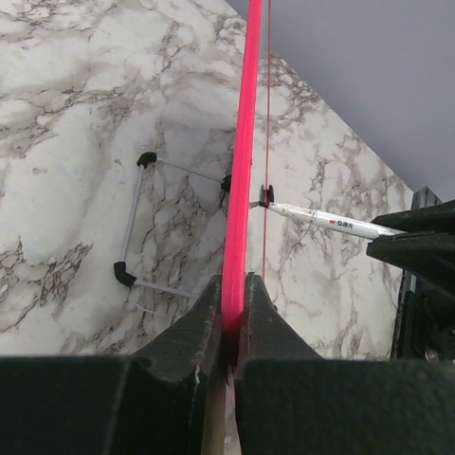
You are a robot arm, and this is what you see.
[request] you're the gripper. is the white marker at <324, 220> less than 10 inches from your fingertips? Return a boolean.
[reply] true
